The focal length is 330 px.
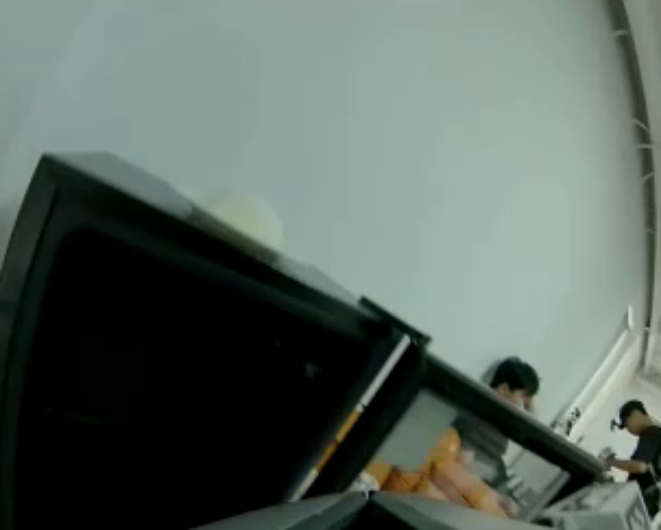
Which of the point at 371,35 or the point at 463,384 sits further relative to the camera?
the point at 371,35

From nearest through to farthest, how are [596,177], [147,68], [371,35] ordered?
[147,68], [371,35], [596,177]

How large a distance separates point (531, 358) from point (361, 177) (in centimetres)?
158.7

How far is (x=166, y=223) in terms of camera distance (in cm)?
22.4

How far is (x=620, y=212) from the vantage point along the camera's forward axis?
1696 mm

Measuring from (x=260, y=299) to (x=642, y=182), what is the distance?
271.8 cm

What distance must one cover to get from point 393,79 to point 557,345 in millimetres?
1925

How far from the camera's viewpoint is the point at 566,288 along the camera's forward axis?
1.613 m

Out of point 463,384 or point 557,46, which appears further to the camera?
point 557,46

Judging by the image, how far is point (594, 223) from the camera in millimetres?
1555

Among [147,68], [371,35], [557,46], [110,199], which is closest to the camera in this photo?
[110,199]

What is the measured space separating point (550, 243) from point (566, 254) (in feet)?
0.693

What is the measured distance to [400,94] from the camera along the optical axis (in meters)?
0.826

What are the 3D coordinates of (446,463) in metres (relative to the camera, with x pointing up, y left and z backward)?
(-0.255, -0.149, -0.360)

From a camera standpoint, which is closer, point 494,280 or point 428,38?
point 428,38

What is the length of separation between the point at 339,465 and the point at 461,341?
1111 millimetres

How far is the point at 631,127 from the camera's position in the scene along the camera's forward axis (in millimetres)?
1474

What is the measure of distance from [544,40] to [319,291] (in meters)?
1.370

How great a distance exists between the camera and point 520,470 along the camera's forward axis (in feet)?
1.170

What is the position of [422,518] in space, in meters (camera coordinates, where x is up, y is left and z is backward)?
(-0.070, -0.025, -0.073)

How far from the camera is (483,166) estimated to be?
104.3cm

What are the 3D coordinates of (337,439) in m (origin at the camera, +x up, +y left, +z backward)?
(-0.212, -0.005, -0.365)

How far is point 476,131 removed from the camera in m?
0.985
